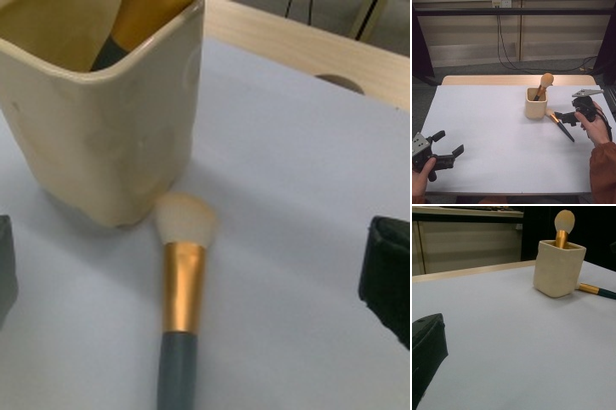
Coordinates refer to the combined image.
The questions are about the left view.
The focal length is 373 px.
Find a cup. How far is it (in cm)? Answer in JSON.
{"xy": [94, 120], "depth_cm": 14.2}
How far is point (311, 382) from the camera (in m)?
0.169
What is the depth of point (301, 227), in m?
0.217
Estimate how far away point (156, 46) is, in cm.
13.9
